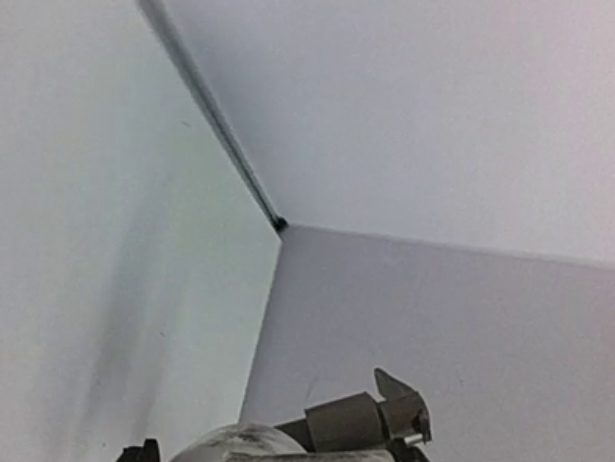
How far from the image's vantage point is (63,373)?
421mm

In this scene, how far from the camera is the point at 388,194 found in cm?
83.7

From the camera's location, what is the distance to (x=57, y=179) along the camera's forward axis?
393 mm

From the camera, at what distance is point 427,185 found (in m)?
0.785

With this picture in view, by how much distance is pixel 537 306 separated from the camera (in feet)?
3.009

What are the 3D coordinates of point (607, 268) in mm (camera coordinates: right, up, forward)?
(574, -78, 910)

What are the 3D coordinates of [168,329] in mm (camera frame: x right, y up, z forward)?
(-165, -119, 616)

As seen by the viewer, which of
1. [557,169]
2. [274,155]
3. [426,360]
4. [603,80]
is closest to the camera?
[603,80]

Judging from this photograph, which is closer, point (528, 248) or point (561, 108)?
point (561, 108)

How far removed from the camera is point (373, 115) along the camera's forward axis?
0.648m

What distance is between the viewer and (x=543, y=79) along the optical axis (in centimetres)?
52.1

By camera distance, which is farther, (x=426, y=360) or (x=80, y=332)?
(x=426, y=360)

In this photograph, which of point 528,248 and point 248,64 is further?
point 528,248

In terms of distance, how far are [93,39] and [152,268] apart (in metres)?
0.259

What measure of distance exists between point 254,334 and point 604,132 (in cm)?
66.5

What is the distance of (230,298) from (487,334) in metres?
0.463

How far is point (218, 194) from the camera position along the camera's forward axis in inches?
28.51

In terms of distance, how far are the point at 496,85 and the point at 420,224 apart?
404mm

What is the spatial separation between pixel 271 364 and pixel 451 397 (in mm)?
331

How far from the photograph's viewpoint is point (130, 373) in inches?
21.14

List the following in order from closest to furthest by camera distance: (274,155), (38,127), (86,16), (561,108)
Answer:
(38,127), (86,16), (561,108), (274,155)

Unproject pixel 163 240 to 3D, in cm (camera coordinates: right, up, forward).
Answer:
(-16.2, -1.1, 58.5)

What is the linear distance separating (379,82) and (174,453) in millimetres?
540
